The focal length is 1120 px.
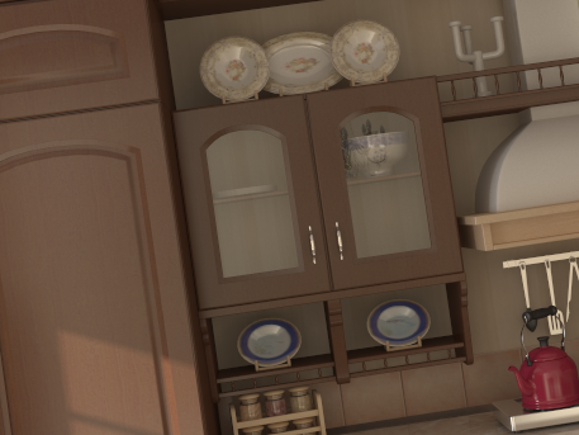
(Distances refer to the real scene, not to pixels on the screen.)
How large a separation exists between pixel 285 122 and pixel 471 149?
0.69 metres

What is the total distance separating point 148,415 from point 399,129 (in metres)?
1.11

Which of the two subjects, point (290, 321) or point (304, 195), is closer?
point (304, 195)

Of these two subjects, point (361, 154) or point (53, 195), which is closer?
point (53, 195)

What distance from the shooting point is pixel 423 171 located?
11.1 feet

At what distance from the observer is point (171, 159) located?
124 inches

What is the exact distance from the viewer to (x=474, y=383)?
3.67 metres

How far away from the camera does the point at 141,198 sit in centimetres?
307

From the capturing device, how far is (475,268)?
368 cm

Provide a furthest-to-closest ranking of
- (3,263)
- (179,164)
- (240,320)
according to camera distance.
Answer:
(240,320) > (179,164) > (3,263)

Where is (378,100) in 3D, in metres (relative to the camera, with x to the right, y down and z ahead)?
(0.27, -0.35, 3.37)

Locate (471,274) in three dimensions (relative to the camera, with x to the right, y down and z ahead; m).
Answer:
(0.60, 0.19, 3.68)

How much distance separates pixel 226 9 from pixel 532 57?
99cm

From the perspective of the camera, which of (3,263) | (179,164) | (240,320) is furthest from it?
(240,320)

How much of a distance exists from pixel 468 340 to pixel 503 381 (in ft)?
1.06

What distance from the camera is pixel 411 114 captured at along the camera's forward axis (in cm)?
337

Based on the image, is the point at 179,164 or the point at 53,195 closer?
the point at 53,195

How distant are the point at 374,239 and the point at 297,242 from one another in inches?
9.2

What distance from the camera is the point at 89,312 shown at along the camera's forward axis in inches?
120

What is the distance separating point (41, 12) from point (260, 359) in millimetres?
1241

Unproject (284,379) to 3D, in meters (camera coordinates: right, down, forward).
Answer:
(-0.02, 0.53, 3.67)

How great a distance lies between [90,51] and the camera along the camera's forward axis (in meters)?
3.06

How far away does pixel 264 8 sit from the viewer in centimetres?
367
